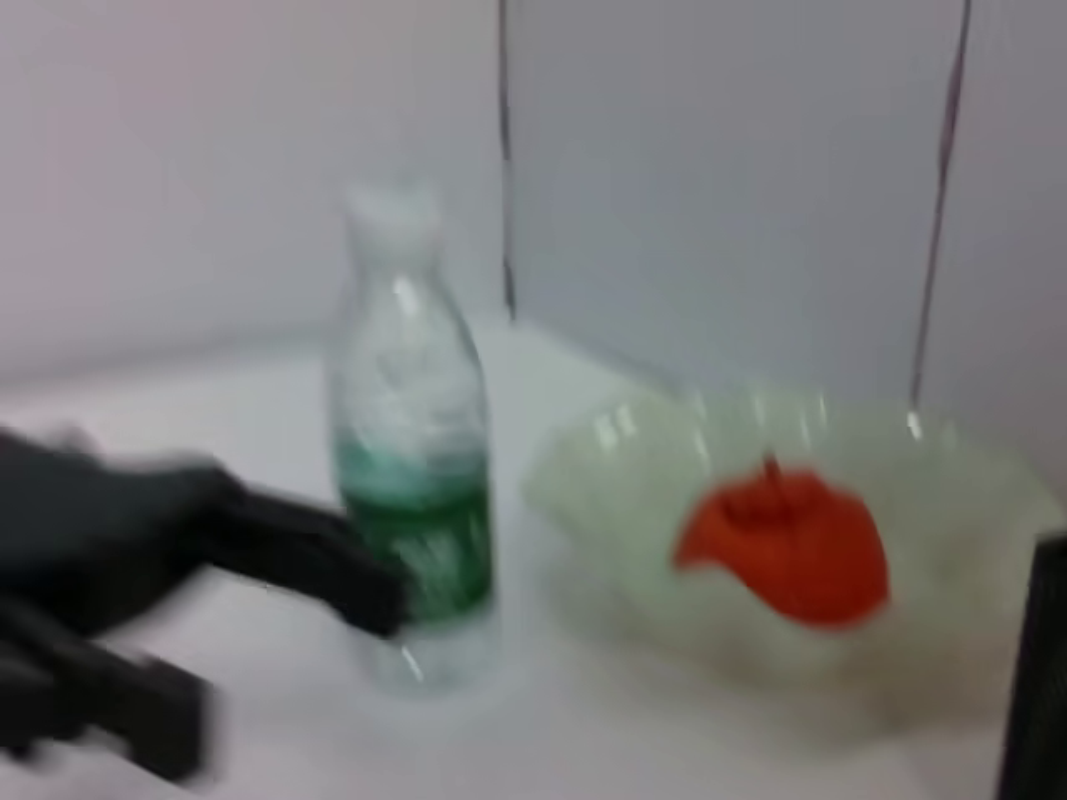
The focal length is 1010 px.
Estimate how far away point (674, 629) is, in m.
0.386
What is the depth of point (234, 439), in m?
0.614
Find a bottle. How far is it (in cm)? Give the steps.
Location: (409, 415)
Opposite edges: (400, 189), (419, 686)
Apparent size = √((419 - 400)² + (686 - 189)²) = 497 px
Real size ≈ 18.5 cm
Distance from the camera = focal length × real size / apparent size = 1010 × 18.5 / 497 = 37.6 cm
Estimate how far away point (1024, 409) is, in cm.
47.0
